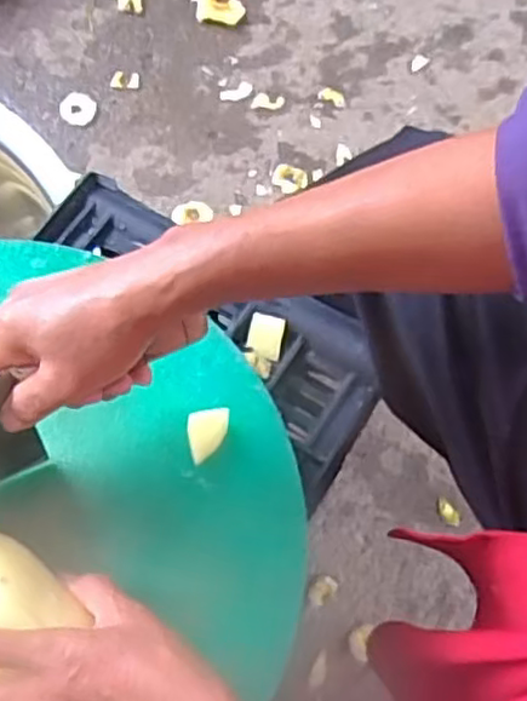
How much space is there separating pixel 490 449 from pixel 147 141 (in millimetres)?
741

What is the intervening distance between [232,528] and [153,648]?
11.2 cm

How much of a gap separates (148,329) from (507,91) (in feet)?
3.000

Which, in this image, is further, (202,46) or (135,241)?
(202,46)

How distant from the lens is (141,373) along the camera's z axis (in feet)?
1.416

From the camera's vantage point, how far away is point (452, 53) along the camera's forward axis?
1.158 m

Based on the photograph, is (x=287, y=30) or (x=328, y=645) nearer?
(x=328, y=645)

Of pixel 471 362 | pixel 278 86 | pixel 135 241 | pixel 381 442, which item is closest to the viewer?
pixel 471 362

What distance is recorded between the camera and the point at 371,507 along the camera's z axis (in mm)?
873

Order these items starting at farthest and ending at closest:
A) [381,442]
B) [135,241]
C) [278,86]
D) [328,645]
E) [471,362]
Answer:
[278,86] → [381,442] → [328,645] → [135,241] → [471,362]

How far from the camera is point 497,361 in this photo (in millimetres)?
445

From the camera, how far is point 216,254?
36.0 cm

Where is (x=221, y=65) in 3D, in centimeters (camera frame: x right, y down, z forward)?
(-6.3, -39.4, 112.1)

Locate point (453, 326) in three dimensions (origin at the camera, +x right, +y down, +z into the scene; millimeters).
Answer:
(105, -12, 451)

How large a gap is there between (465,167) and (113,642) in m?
0.282

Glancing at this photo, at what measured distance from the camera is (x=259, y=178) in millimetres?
1045

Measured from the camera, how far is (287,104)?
43.29 inches

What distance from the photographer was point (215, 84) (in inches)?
43.61

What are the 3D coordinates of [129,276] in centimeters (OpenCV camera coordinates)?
(-6.6, -3.5, 37.3)

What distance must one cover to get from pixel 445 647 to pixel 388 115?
0.774m

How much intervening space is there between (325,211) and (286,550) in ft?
0.733

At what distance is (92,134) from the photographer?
1060mm

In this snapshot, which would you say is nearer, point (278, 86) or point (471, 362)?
point (471, 362)
